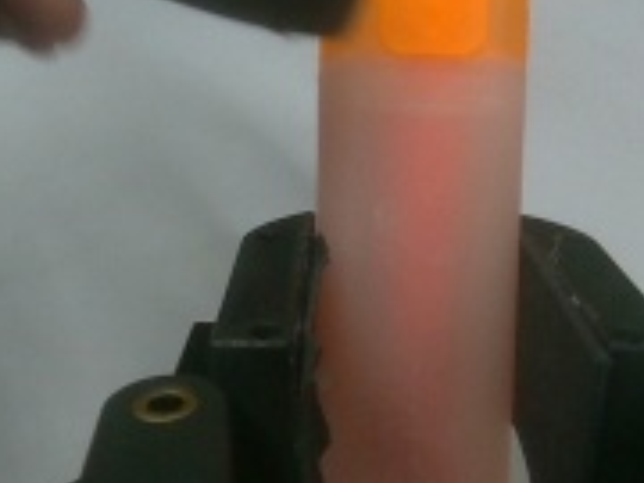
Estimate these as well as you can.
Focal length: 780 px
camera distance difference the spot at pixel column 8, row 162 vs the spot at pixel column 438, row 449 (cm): 22.5
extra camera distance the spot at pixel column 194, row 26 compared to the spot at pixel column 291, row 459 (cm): 29.7
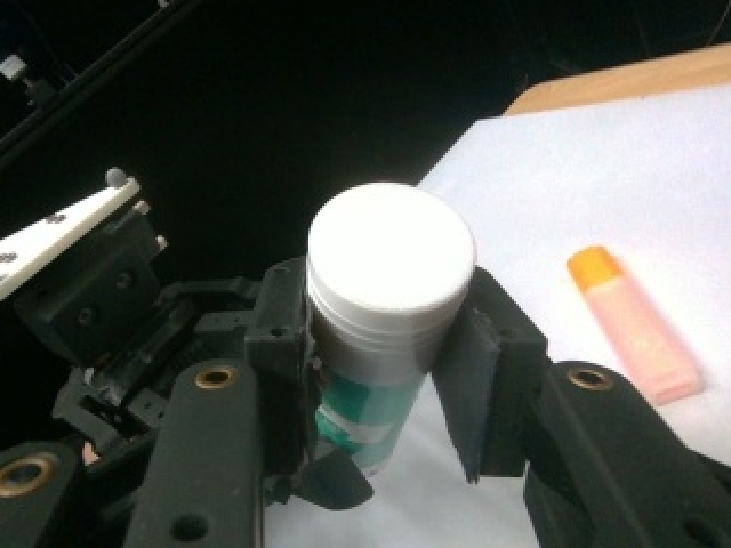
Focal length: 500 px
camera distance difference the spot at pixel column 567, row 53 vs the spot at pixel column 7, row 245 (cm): 129.4
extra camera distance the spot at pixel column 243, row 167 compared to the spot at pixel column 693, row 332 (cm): 73.1
